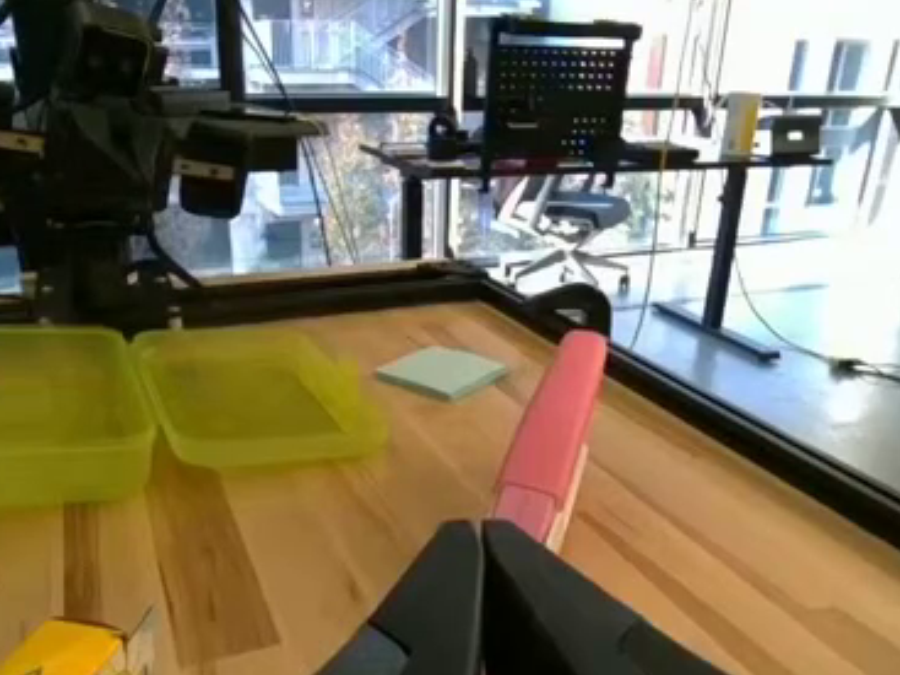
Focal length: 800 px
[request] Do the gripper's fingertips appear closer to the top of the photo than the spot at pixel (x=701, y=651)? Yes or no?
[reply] Yes.
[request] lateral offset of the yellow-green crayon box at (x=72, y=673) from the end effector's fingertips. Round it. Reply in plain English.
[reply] Estimate: 11 centimeters to the left.
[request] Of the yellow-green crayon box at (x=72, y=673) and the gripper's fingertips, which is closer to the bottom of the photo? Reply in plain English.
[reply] The yellow-green crayon box at (x=72, y=673) is closer to the bottom edge than the gripper's fingertips.
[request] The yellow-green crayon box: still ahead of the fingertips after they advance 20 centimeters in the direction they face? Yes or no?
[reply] no
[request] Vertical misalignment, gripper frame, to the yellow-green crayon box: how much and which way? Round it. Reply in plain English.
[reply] Just 9 centimeters down.
